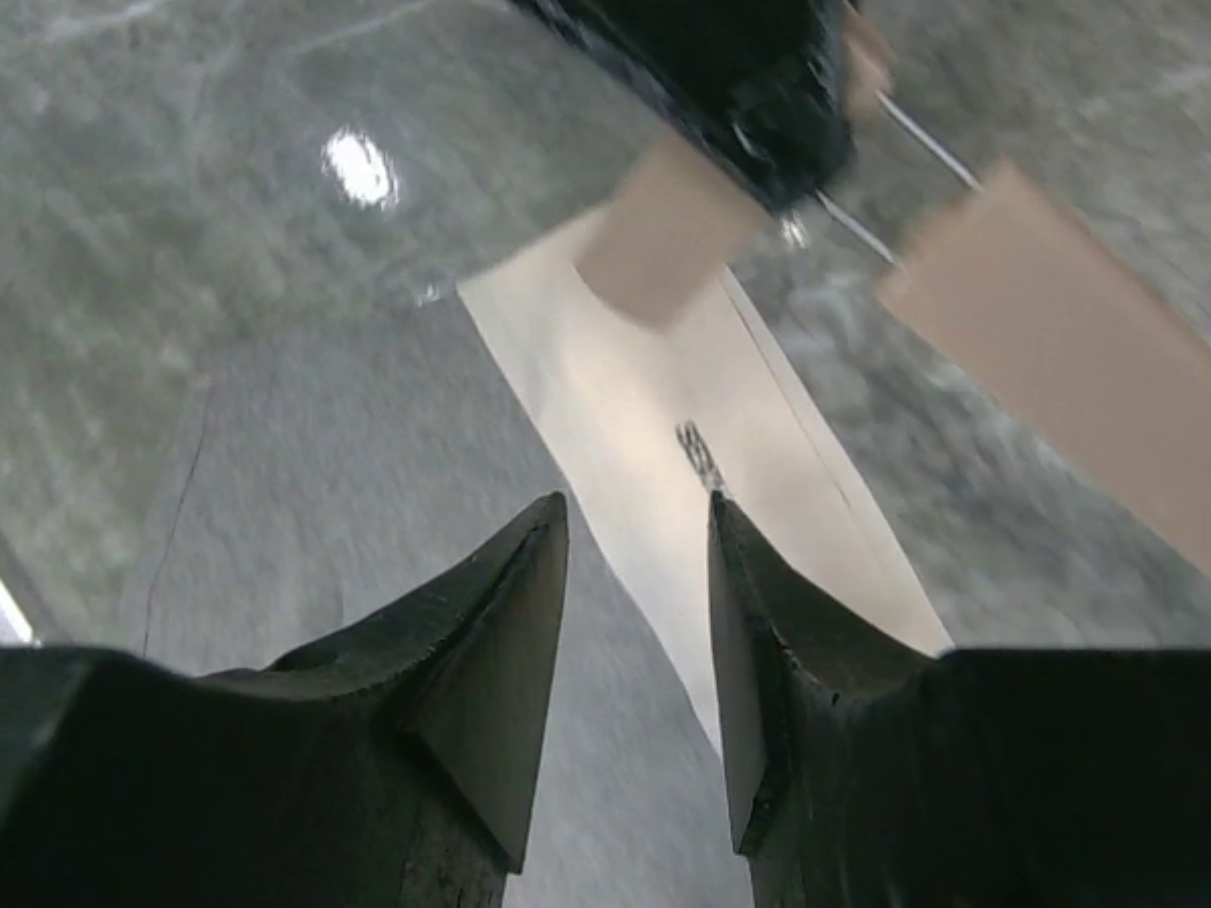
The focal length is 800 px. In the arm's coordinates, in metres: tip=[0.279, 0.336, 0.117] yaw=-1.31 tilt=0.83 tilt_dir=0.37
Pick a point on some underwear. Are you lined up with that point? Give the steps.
Underwear: at (646, 404)
Spot straight below the gripper: (686, 461)
Offset right in the image: about -0.013 m
Offset up in the image: about 0.018 m
Image right, in the arm's axes = (cos(yaw), sin(yaw)) = (cos(-1.31), sin(-1.31)) = (0.258, -0.966)
Image up, in the arm's axes = (-sin(yaw), cos(yaw)) = (0.966, 0.258)
Move = offset right * image right + offset up * image up = -0.013 * (0.258, -0.966) + 0.018 * (0.966, 0.258) = (0.014, 0.017) m
Target = tip + move = (0.279, 0.336) + (0.014, 0.017) = (0.293, 0.353) m
Length of the move = sqrt(0.014^2 + 0.017^2) = 0.022 m
Lined up (within 0.02 m)? 0.022 >= 0.02, so no
